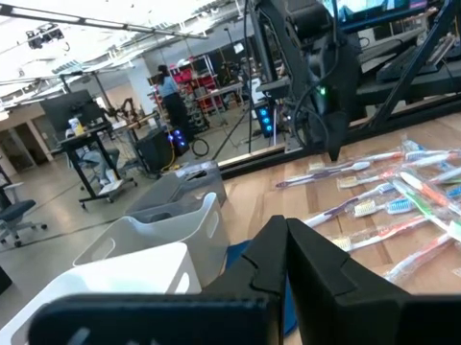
Is the grey bin at (202, 230) leftwards compared to the claw?
Answer:
yes
Which direction, up or down in its own view, must the hand go to point right at the grey bin at (202, 230)?
Answer:
In image space, the end effector points at the grey bin at (202, 230) after moving down.
The grey bin at (202, 230) — how far ahead of the fingertips along the approach axis (mm)?
Answer:
Only counting the approach direction, the grey bin at (202, 230) is forward of the fingertip plane by 265 mm.
